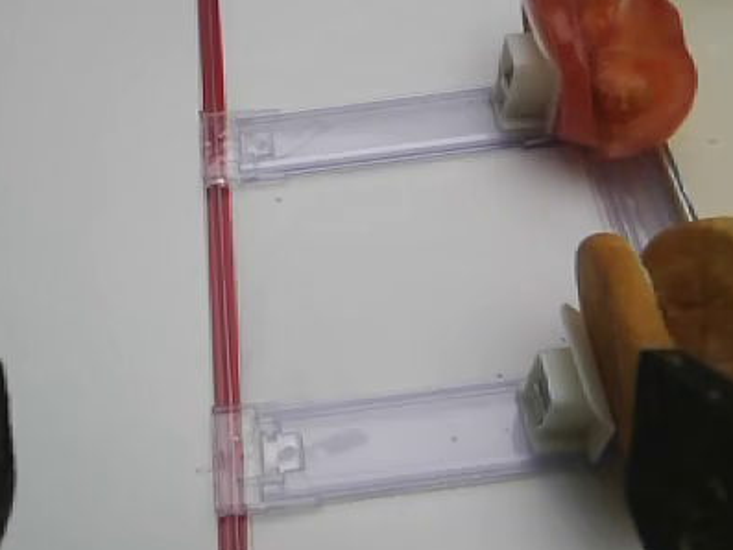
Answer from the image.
### i need the depth for the surface at (630, 406)
Report lengths in centimeters. Round it. Number only.
11

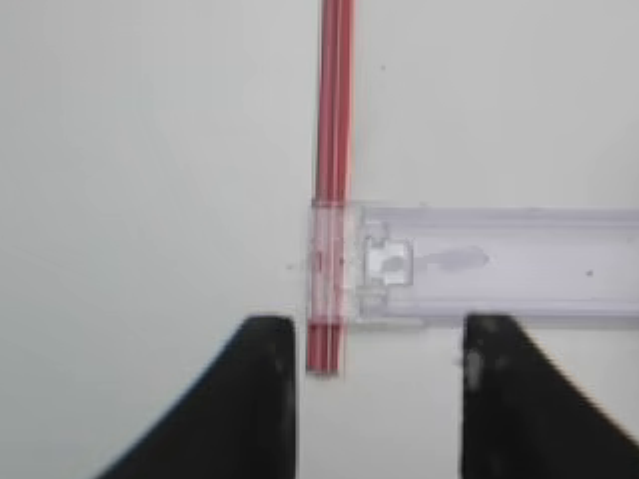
### i need the depth for the surface at (24, 74)
Report lengths in centimeters. Round it. Number only.
34

